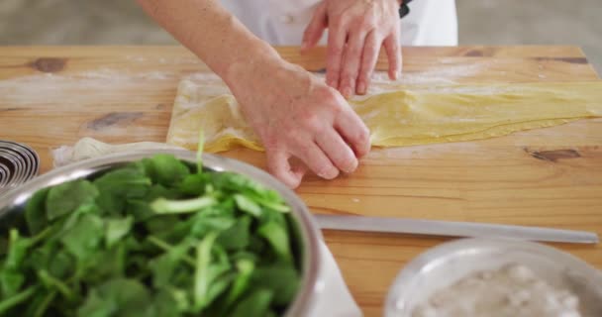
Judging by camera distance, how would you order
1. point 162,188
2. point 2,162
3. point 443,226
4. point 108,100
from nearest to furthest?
point 162,188 < point 443,226 < point 2,162 < point 108,100

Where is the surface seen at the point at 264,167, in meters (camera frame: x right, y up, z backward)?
(-0.05, -0.01, -0.80)

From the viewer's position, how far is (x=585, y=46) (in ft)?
7.63

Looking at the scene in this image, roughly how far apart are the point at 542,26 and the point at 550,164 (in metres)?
1.93

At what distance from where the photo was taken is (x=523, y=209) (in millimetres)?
692

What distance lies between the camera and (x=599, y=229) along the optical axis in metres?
0.66

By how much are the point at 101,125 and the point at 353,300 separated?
0.53 meters

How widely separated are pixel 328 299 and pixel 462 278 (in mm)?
128

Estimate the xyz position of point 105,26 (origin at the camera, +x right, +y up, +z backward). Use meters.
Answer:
(-0.91, 0.61, -2.61)

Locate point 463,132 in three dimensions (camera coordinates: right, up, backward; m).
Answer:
(0.24, 0.04, -0.82)

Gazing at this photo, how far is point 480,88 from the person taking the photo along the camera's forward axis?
3.06ft

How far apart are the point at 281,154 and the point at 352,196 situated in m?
0.11

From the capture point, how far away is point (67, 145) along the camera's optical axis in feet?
2.80

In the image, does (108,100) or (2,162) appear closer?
(2,162)

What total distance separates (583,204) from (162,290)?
0.54m

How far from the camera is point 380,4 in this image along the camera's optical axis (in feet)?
3.23

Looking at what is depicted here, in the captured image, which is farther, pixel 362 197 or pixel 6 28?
pixel 6 28

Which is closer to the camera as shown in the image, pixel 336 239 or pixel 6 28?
pixel 336 239

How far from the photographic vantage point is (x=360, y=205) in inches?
28.2

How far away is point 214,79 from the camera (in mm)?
998

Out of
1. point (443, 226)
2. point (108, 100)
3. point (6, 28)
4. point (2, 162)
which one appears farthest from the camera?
point (6, 28)

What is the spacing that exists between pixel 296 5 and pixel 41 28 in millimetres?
1910

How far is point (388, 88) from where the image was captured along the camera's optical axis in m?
0.95
